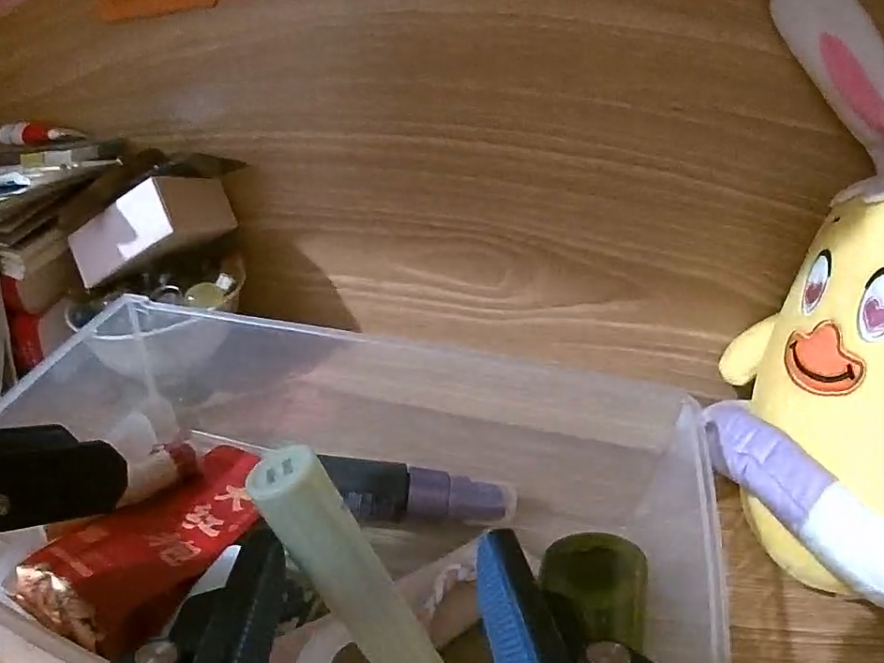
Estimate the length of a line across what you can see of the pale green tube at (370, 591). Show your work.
Physical span ~ 1.4 cm
Edges: (335, 614), (390, 579)
Apparent span = sqrt((390 - 335)**2 + (614 - 579)**2) = 65 px
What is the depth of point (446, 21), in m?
0.238
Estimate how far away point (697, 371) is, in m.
0.303
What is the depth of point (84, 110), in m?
0.318
